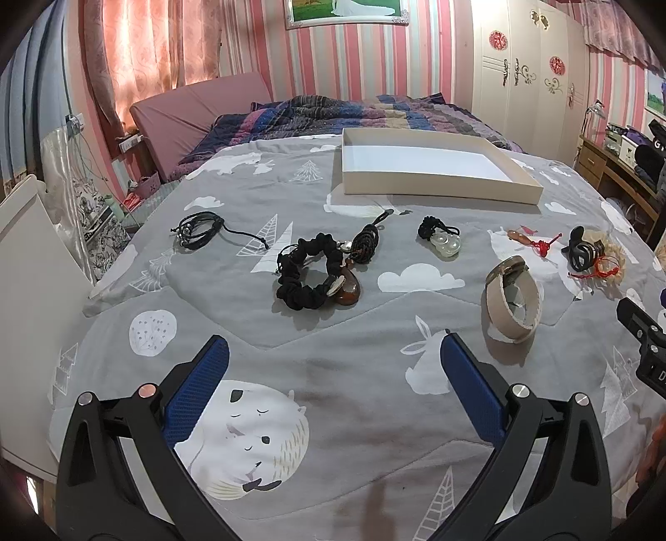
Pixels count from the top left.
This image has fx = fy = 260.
Toward the white box at [382, 160], the black scrunchie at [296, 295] must move in the image in this vertical direction: up.
If the white box at [382, 160] were picked up and set down at the white-strapped watch, it would have traveled across the image to the right.
Left/right direction to push the white-strapped watch to the brown pendant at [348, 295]: left.
To get to the spot where the black scrunchie at [296, 295] is, the white-strapped watch at [512, 273] should go, by the camera's axes, 18.9 centimetres left, 1.7 centimetres down and 1.5 centimetres forward.
